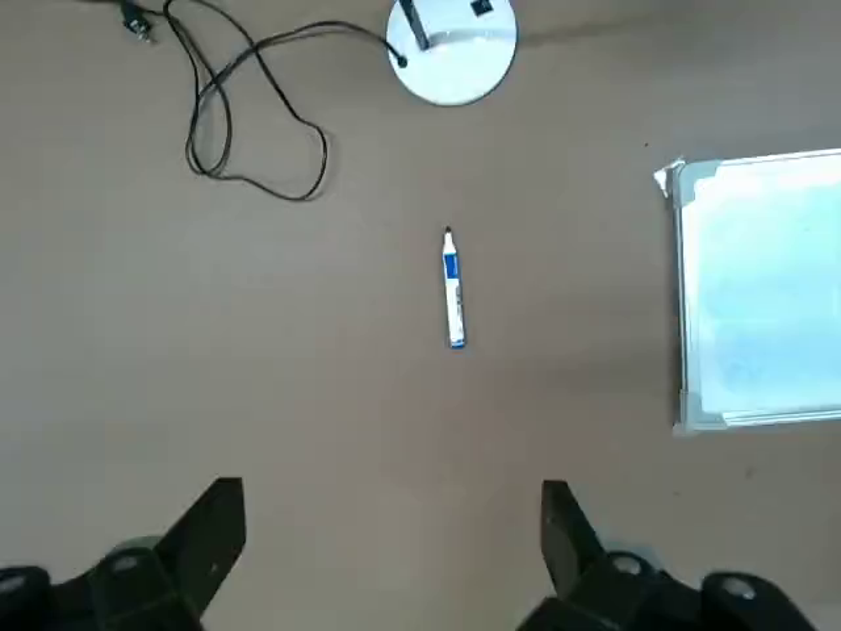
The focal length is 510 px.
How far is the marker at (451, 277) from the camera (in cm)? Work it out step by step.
True size ≈ 13.6 cm
Edges: (448, 226), (457, 347)
Size in the image = sqrt((457 - 448)^2 + (347 - 226)^2) = 121 px
Depth = focal length * true size / size in the image = 510 * 13.6 / 121 = 57.3 cm
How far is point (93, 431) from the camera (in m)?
0.631
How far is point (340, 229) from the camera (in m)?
0.584
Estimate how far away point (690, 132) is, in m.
0.548
